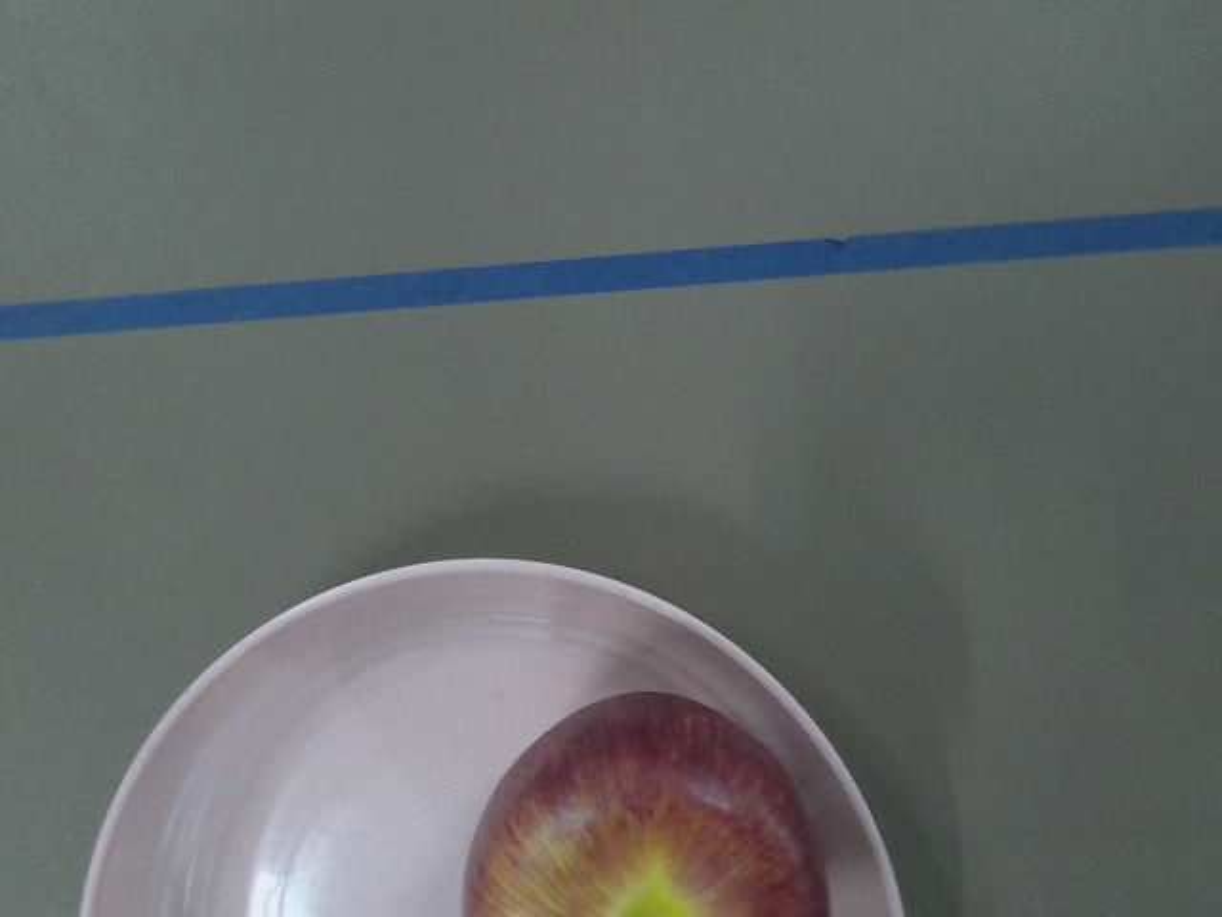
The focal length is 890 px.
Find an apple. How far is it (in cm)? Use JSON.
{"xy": [646, 810], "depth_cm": 16.9}
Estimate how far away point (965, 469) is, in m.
0.237
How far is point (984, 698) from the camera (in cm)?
23.4
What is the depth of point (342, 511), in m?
0.245
